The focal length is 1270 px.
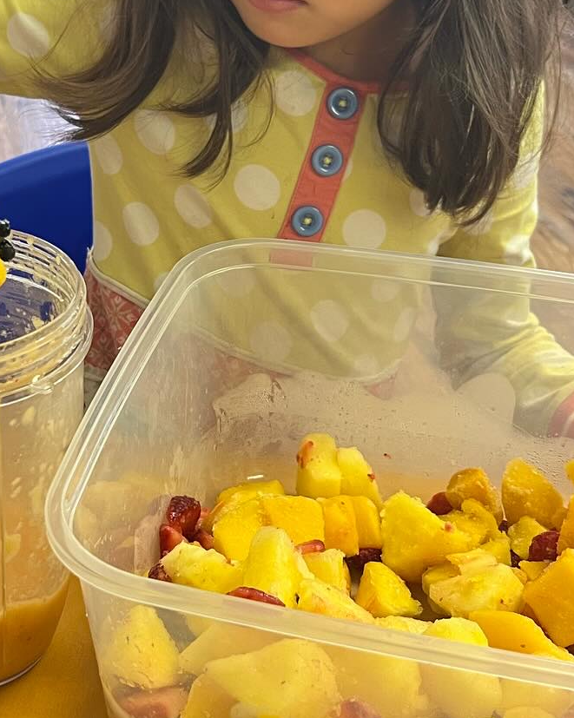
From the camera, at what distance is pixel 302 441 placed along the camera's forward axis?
74 centimetres

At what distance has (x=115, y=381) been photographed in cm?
57

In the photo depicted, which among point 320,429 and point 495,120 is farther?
point 495,120

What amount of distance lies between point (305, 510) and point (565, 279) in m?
0.22

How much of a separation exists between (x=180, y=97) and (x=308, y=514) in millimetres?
467

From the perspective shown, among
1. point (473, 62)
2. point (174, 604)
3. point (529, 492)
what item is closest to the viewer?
point (174, 604)

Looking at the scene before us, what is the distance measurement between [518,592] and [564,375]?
197 millimetres

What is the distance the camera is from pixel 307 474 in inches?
25.7

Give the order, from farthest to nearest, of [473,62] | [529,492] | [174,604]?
1. [473,62]
2. [529,492]
3. [174,604]

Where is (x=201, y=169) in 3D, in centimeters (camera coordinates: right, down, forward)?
(-7, -15, 98)

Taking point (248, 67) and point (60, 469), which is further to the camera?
point (248, 67)

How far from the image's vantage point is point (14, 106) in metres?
3.02

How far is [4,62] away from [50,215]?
24 centimetres

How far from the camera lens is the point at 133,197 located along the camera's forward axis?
3.36ft

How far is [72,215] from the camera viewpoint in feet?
3.85

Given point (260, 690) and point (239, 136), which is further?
point (239, 136)

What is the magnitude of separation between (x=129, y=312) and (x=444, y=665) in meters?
0.63

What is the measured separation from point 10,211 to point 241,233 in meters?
0.26

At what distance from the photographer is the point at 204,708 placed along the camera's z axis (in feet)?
1.56

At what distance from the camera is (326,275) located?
72 centimetres

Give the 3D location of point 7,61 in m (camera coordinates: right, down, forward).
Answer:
(-0.21, -0.23, 0.95)

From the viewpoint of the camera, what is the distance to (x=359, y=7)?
81cm

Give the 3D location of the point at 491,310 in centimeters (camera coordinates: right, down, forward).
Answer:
(12, -3, 74)
